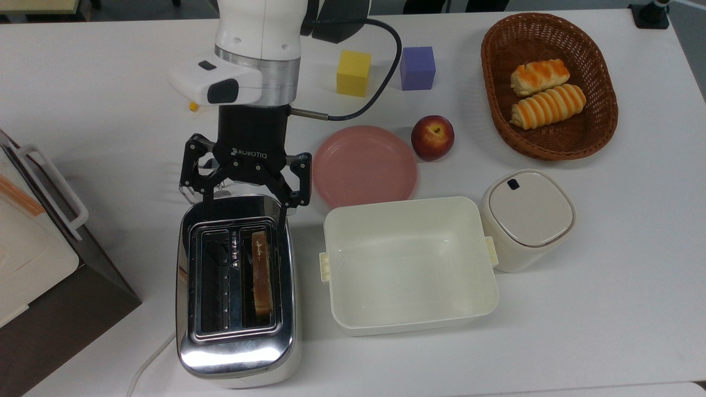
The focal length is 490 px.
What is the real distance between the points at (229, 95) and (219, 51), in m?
0.051
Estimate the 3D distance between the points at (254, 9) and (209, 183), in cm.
21.2
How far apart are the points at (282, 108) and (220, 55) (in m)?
0.084
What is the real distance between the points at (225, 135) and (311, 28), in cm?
16.2
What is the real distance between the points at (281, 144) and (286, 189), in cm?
6.9
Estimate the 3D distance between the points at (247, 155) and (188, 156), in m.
0.067
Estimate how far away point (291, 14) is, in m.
0.468
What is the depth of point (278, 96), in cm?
50.2
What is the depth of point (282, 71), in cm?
49.1
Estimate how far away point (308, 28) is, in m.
0.569
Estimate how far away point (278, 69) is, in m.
0.486
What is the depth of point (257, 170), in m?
0.554
